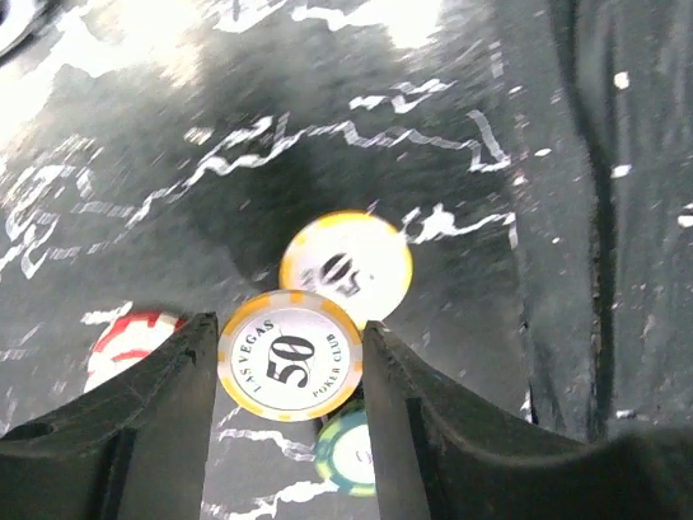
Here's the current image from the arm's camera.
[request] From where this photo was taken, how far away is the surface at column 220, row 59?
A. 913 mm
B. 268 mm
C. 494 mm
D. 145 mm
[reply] D. 145 mm
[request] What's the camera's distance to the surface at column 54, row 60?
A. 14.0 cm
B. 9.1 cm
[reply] A. 14.0 cm
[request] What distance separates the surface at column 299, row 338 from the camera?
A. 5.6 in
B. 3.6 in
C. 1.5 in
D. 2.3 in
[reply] A. 5.6 in
